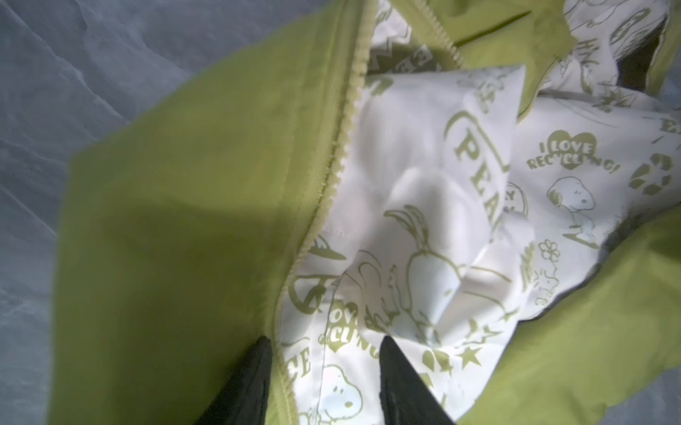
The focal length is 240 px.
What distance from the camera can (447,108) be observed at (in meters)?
0.068

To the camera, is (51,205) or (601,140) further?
(601,140)

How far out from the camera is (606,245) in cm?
18.7

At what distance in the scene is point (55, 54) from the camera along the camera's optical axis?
14.3 cm

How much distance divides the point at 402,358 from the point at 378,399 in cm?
5.8

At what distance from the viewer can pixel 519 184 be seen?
18.5 cm

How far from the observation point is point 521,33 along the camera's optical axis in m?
0.170

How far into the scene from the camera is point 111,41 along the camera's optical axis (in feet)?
0.493

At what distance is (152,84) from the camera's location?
0.155 meters

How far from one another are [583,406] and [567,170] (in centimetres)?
19.9

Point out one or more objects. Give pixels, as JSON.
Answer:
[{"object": "zipper", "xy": [333, 162]}]

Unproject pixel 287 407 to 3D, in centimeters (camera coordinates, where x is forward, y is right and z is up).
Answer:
(9.8, -1.7, -7.5)

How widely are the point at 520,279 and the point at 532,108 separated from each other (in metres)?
0.169

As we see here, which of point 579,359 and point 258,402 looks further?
point 579,359

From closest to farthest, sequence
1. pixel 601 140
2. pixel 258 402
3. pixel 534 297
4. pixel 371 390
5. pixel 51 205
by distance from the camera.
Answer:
pixel 258 402 → pixel 371 390 → pixel 51 205 → pixel 534 297 → pixel 601 140

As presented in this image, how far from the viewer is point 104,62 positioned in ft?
0.489

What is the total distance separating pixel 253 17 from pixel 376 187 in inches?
6.83

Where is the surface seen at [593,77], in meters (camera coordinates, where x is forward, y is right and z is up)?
(0.207, 0.233, 0.112)
